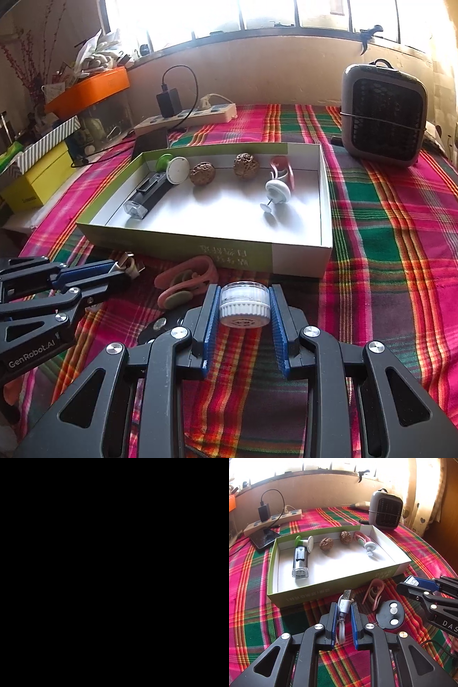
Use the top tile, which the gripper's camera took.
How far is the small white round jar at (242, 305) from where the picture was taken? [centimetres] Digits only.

10.0

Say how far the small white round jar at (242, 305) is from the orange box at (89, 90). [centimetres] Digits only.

61.0

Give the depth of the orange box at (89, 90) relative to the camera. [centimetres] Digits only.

38.3

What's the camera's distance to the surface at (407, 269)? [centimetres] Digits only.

12.9

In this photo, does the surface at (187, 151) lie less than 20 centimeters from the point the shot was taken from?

No.

